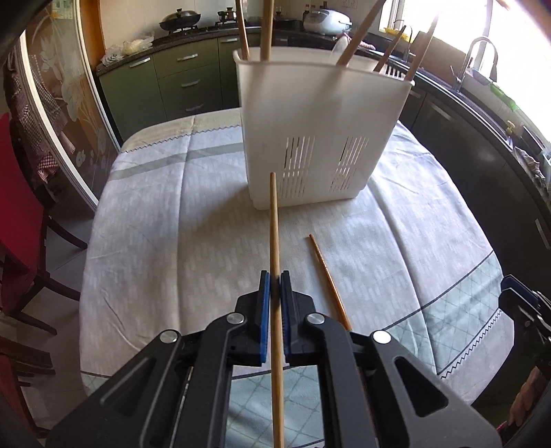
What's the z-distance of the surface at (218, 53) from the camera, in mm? 1119
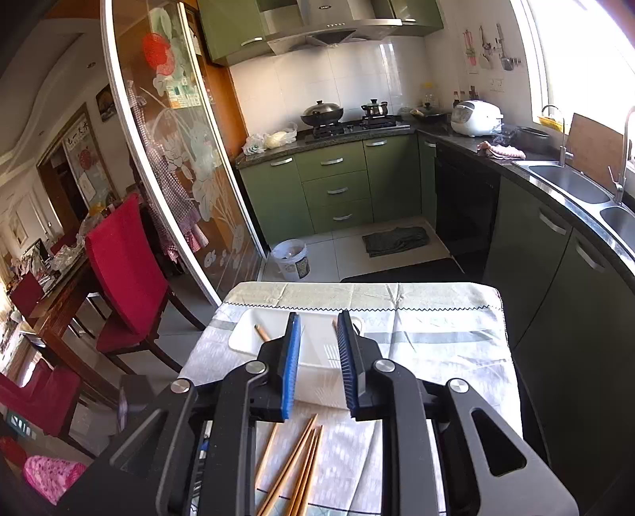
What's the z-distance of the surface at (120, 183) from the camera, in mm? 2068
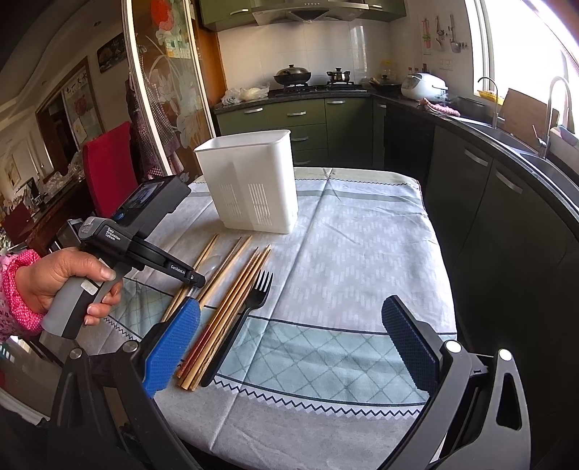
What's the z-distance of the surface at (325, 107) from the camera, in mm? 1524
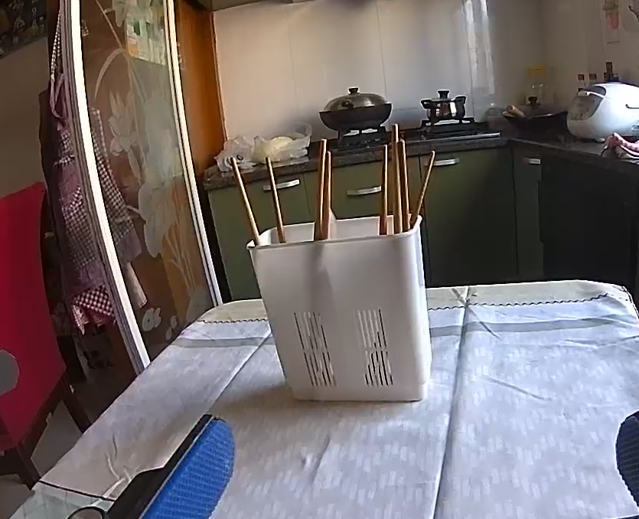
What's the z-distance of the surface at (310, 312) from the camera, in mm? 402
